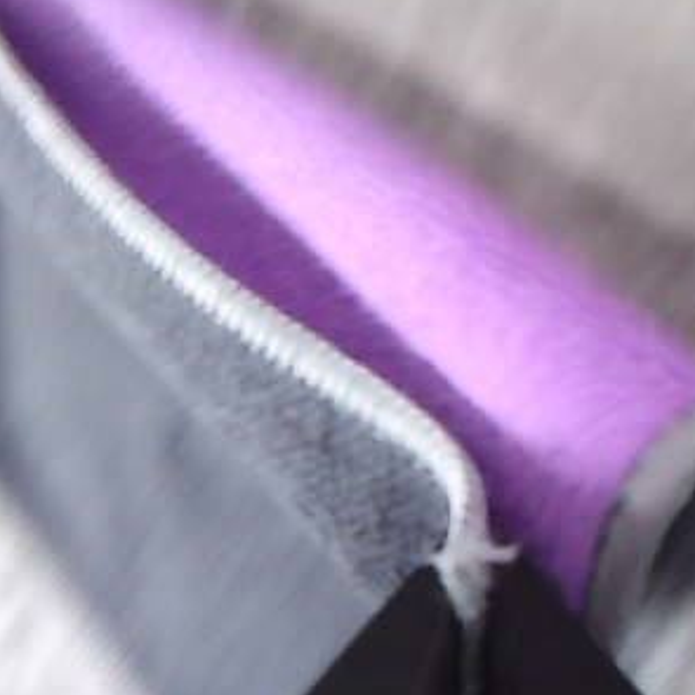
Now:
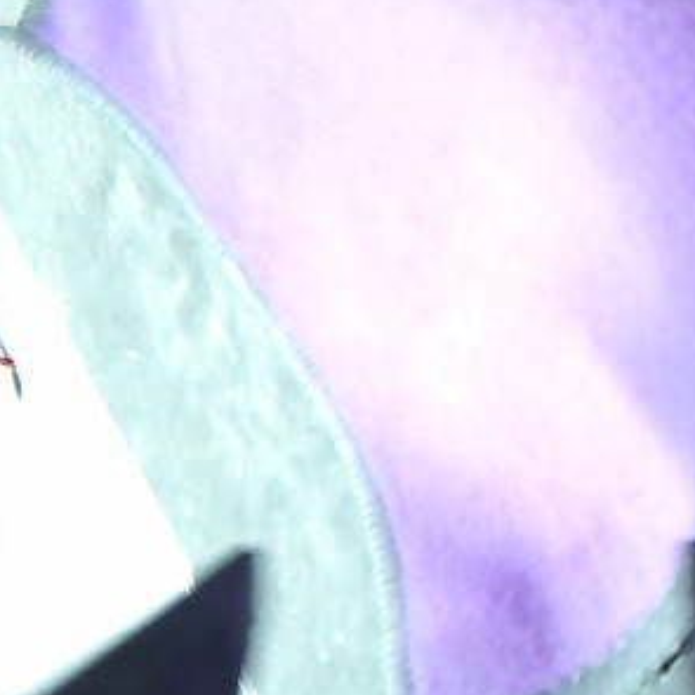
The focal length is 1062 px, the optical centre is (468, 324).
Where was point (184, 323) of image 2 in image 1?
[13, 642]
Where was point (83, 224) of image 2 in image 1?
out of view
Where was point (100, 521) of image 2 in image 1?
out of view
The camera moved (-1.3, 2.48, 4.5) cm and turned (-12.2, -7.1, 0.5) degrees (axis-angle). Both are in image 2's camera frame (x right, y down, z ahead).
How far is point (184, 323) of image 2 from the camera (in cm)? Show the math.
In image 1: (13, 642)
Lens distortion: small
Corrected for the turn = (13, 642) rotated by (12.2, 7.1, -0.5) degrees = (178, 402)
Parallax in y = 402 - 323 = 79 px
Pixels from centre = 402 - 324 = 78 px
Depth = (focal length × move down - pixels from centre × move ahead) / parallax = (1062 × 2.48 - 78 × 4.5) / 79 = (2633.76 - 351) / 79 = 2282.76 / 79 = 28.9 cm
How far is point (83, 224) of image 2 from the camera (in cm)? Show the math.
In image 1: out of view, so can't triangulate
Depth ≈ 35.4 cm
